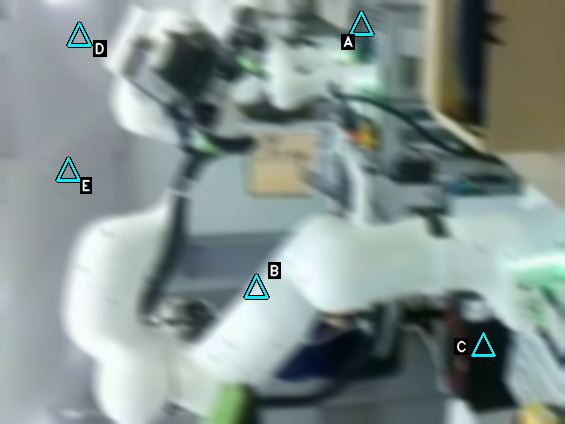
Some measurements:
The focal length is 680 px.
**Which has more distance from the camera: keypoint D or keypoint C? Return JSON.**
{"estimate": "keypoint D"}

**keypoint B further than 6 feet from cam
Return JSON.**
{"estimate": false}

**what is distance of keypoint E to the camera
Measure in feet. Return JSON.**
{"estimate_ft": 15.1}

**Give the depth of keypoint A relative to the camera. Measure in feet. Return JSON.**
{"estimate_ft": 8.7}

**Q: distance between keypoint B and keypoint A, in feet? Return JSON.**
{"estimate_ft": 6.4}

